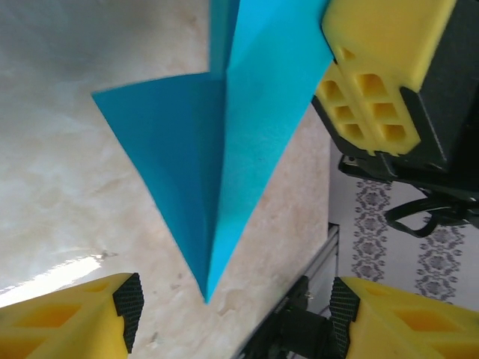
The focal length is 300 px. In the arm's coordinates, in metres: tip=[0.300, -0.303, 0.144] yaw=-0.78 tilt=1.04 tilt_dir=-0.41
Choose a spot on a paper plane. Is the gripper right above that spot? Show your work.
Paper plane: pixel (225, 149)
Spot straight below the gripper: (40, 225)
Gap right in the picture ≈ 0.006 m
Gap up in the picture ≈ 0.044 m
Picture right, in the arm's axes = (cos(yaw), sin(yaw)) = (cos(-0.78), sin(-0.78)) = (0.711, -0.703)
Picture up, in the arm's axes = (-sin(yaw), cos(yaw)) = (0.703, 0.711)
Move = gap right × picture right + gap up × picture up = 0.006 × (0.711, -0.703) + 0.044 × (0.703, 0.711) = (0.035, 0.027) m
Goal = tip + move = (0.300, -0.303) + (0.035, 0.027) = (0.335, -0.276) m
Distance to move = √(0.035² + 0.027²) = 0.044 m
Lined up (within 0.02 m)? 0.044 ≥ 0.02, so no
